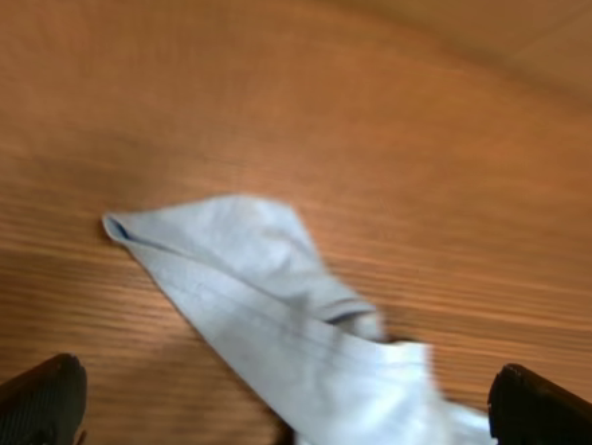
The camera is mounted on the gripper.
1. From where this photo was taken, how far away is point (x=314, y=15) (centimeters)?
24.0 centimeters
2. Report the depth value at point (x=19, y=214). (in centimeters)
18.0 centimeters
3. How far does point (x=152, y=131) lie from the point of view of this shot (centimeters)?
20.2 centimeters
4. distance from camera to point (x=222, y=335) (centimeters)?
19.1 centimeters
